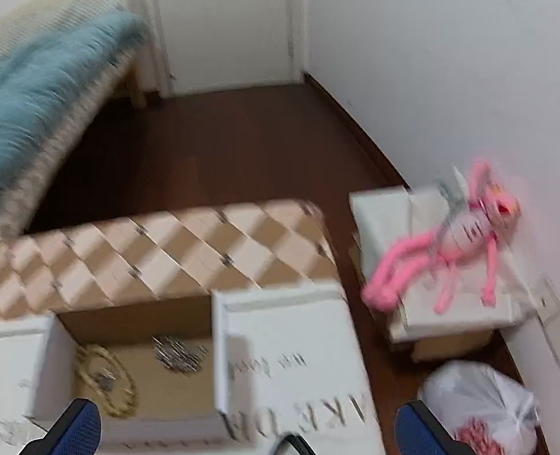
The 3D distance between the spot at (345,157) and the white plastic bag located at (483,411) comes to 119 centimeters.
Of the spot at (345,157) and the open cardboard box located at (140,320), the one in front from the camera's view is the open cardboard box located at (140,320).
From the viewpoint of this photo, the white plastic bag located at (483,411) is 55 centimeters away.
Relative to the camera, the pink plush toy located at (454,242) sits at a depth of 76 centimeters.
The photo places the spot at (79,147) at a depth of 172 centimeters.
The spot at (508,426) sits 49 centimeters from the camera.
